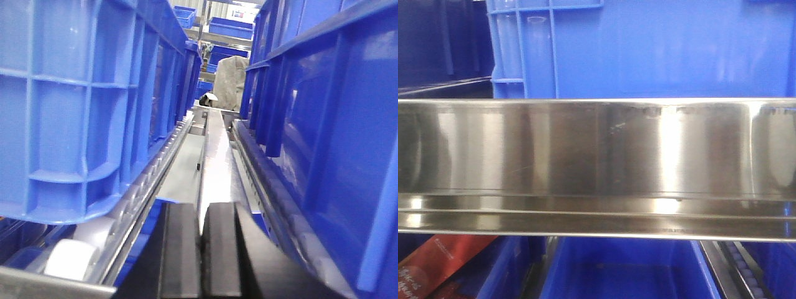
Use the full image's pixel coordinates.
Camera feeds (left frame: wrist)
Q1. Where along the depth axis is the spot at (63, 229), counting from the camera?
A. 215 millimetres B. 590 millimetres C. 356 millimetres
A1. A

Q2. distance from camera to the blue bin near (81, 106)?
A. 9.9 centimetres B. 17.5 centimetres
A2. B

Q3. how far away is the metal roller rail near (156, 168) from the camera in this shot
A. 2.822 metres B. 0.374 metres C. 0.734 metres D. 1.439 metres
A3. B

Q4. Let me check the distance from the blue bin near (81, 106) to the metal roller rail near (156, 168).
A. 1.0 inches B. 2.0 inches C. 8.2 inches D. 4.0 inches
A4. C

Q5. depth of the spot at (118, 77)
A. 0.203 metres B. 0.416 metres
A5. A

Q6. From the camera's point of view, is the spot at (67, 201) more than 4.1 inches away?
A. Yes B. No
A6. A

